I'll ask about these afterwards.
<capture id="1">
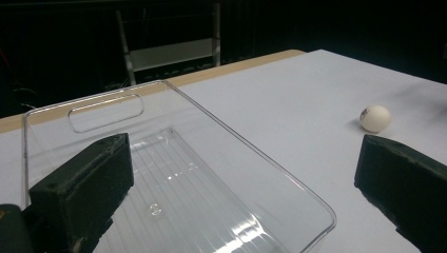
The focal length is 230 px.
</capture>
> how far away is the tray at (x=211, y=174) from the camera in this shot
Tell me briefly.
The camera is 0.276m from the tray at (x=211, y=174).
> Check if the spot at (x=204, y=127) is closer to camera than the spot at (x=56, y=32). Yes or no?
Yes
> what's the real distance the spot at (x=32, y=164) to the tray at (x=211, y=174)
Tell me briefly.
Close to 0.173m.
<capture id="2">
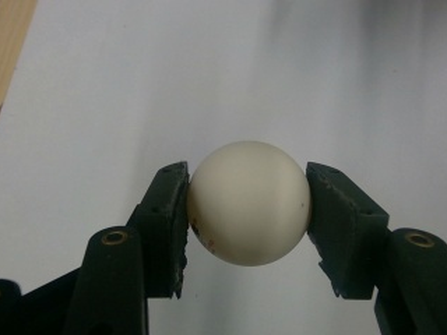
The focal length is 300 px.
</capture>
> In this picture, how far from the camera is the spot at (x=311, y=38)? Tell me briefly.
0.270m or so.
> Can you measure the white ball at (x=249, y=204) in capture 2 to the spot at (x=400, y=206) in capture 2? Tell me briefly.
That's roughly 0.186m.
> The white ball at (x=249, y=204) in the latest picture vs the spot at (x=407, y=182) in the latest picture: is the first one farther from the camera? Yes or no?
No
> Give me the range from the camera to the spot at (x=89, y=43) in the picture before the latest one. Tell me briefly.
Estimated at 1.216m.
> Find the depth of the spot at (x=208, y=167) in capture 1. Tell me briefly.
Looks like 0.286m.
